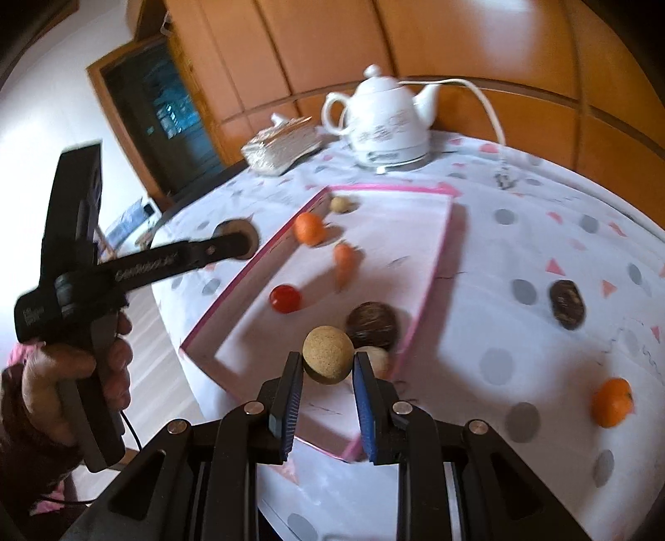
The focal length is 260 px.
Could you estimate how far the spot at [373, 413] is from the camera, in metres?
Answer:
approx. 0.075 m
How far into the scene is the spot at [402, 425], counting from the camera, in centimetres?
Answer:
approx. 7.0 cm
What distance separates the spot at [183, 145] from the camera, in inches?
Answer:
approx. 124.6 in
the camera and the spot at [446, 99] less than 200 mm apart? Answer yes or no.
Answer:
no
